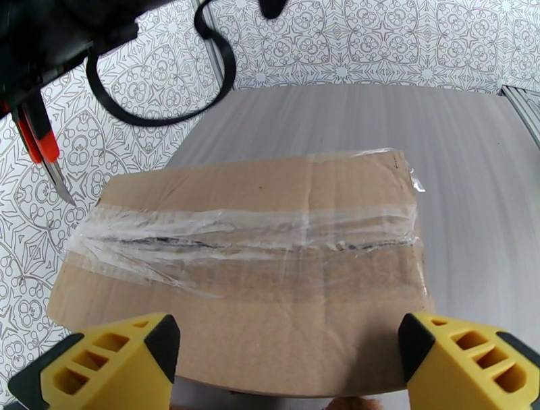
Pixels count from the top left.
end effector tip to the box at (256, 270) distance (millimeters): 45
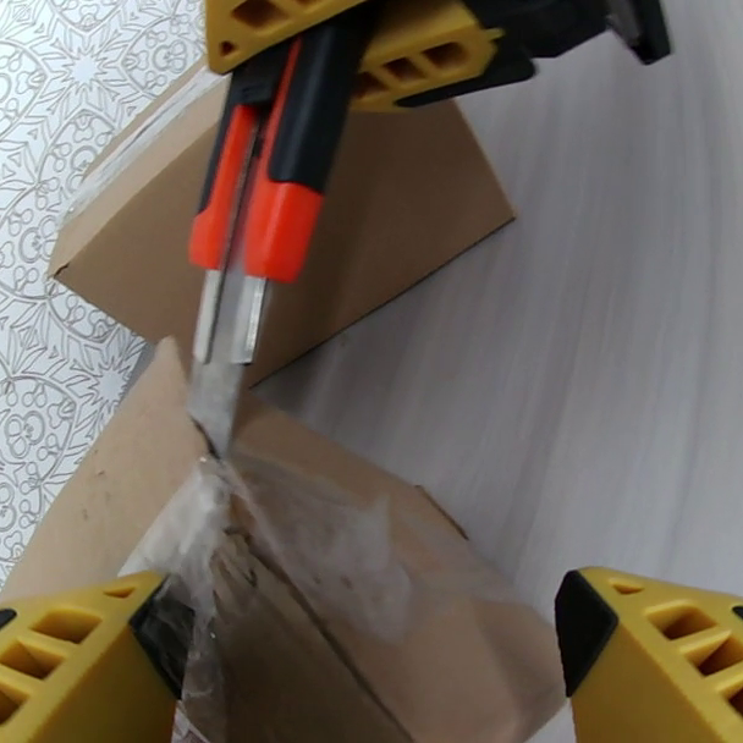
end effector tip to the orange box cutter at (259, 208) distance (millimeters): 81
